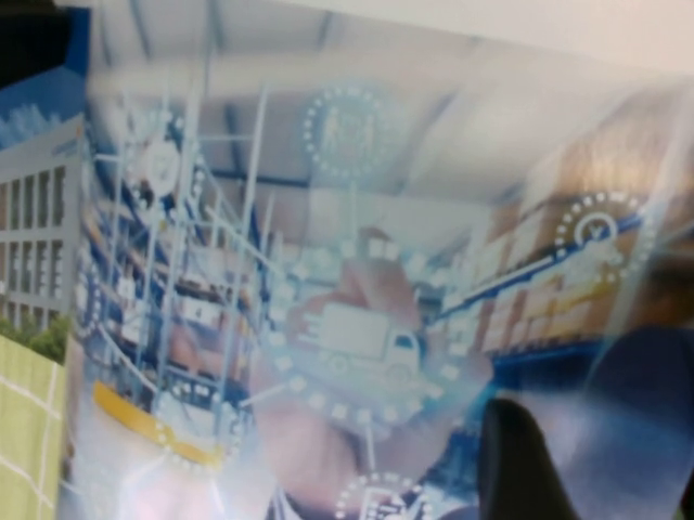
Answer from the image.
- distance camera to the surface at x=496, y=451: 9.7 centimeters
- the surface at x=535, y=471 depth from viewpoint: 9.2 centimeters
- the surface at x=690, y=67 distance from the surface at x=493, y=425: 7.0 centimeters
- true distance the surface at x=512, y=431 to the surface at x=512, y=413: 0.9 centimeters
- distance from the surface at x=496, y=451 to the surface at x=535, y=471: 0.7 centimeters
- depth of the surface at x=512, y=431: 10.3 centimeters
